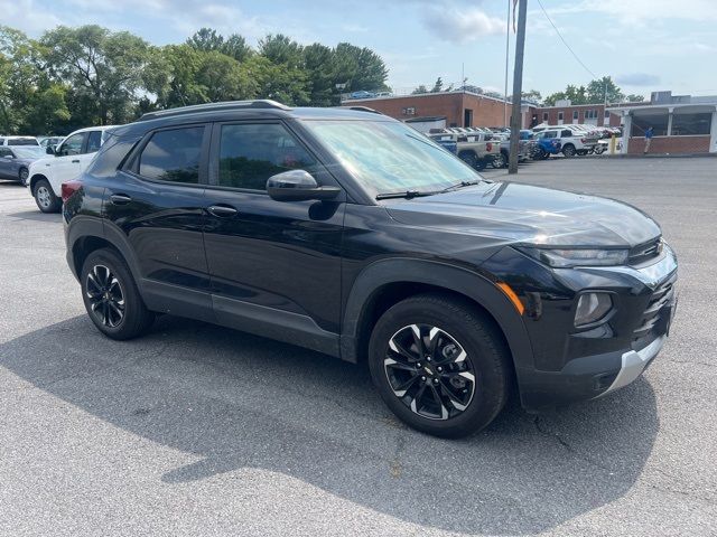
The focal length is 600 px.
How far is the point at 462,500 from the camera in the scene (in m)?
2.84

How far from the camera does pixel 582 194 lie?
13.7ft

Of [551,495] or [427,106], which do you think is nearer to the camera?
[551,495]

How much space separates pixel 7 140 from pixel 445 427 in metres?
26.7

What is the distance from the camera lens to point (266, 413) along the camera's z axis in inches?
147

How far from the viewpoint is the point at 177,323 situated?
18.2 feet

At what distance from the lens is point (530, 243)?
2.97 m

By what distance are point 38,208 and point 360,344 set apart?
44.5 ft

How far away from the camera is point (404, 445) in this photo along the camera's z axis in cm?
333

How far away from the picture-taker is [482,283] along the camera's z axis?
9.99 ft

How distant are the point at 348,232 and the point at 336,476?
134cm

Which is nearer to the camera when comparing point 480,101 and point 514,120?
point 514,120

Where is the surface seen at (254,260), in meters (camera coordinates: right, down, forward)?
(-0.68, -0.05, 3.95)

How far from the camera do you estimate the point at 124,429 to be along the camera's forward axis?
359 centimetres

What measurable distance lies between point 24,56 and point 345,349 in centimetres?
4739

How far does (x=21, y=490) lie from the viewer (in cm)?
300

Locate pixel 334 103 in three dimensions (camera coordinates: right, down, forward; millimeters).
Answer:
(-3031, -20797, 76062)

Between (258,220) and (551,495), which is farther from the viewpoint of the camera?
(258,220)

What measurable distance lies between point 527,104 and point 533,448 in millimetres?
77318

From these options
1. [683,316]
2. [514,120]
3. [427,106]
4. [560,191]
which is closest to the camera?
[560,191]

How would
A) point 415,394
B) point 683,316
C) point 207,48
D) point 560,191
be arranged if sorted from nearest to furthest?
point 415,394 < point 560,191 < point 683,316 < point 207,48

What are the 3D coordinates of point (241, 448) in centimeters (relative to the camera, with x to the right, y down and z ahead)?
(-65, 99, 334)

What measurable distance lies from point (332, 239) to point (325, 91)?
251 ft
